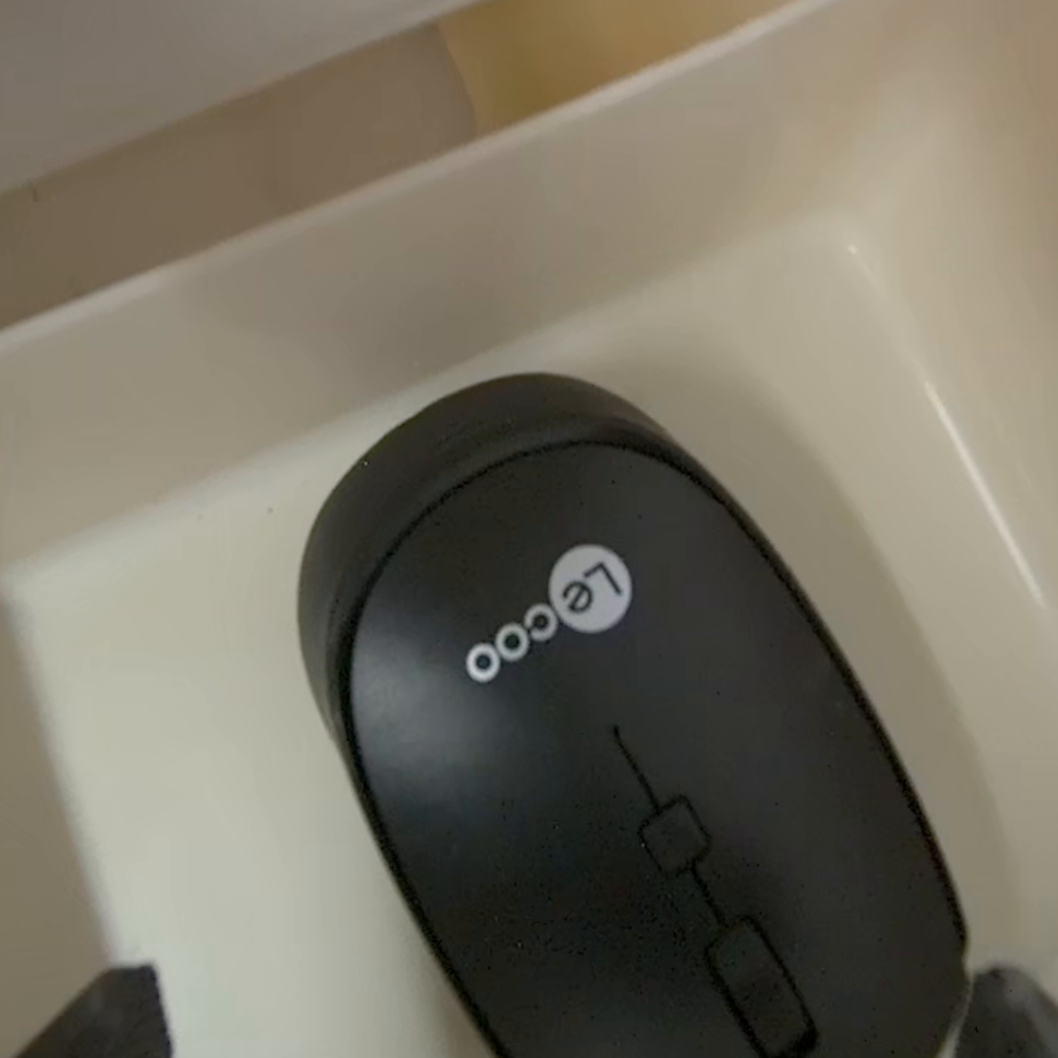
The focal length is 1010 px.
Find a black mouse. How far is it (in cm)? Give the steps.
Pixel: (624, 766)
Edge pixels: (415, 916), (848, 669)
Size in the image = sqrt((848 - 415)**2 + (916 - 669)**2) = 498 px
Real size ~ 5.5 cm
Distance = focal length * real size / size in the image = 1010 * 5.5 / 498 = 11.2 cm
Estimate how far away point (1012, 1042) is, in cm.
8.7
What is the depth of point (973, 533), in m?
0.15
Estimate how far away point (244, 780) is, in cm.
13.9
